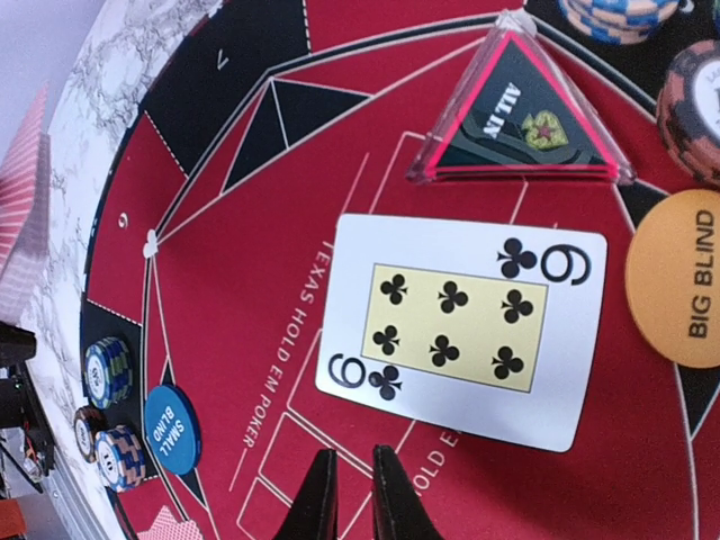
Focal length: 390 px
* **the spot at pixel (x=617, y=38) distance from lens:** 8.8 centimeters
* **the spot at pixel (x=539, y=344) distance from lens:** 10.0 centimeters
* **the spot at pixel (x=300, y=520) distance from lens:** 6.2 centimeters
* **the spot at pixel (x=78, y=170) distance from lens:** 28.9 centimeters
* **the spot at pixel (x=290, y=136) distance from lens:** 15.3 centimeters
* **the spot at pixel (x=18, y=271) distance from lens:** 8.9 centimeters
* **the spot at pixel (x=279, y=37) depth:** 16.5 centimeters
